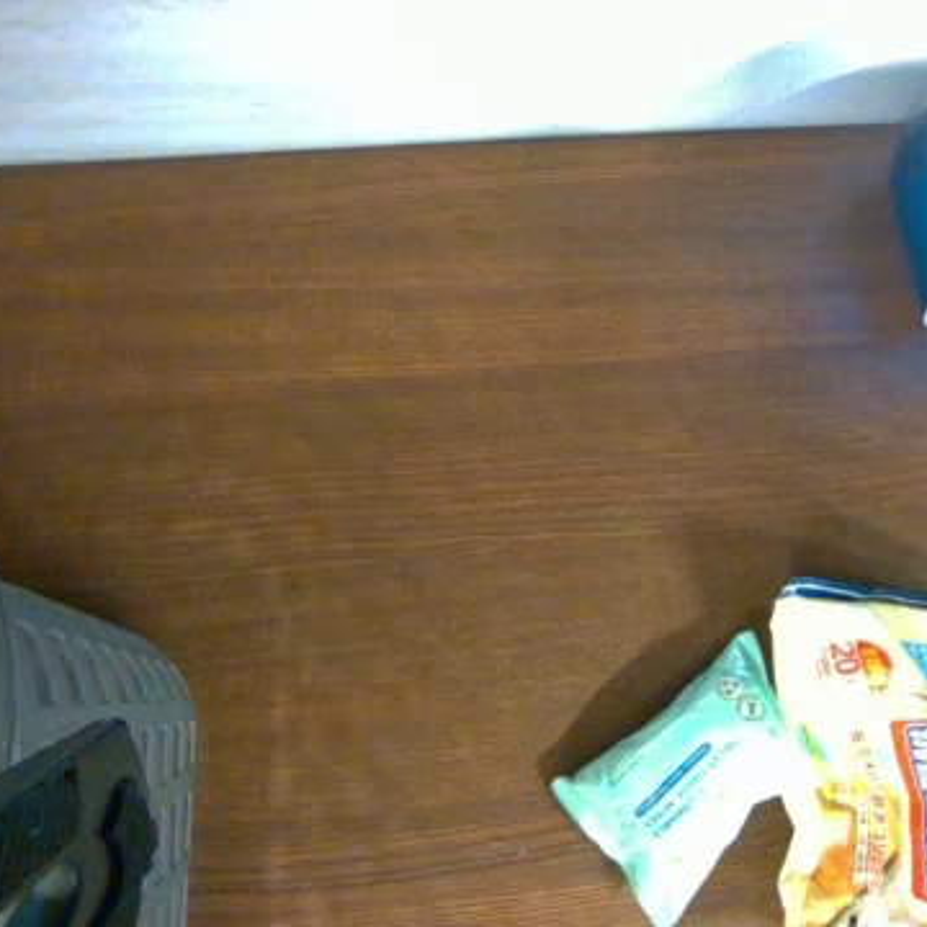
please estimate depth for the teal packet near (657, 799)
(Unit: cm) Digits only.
41.2

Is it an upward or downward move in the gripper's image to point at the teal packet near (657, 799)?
down

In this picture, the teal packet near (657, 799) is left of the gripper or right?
right

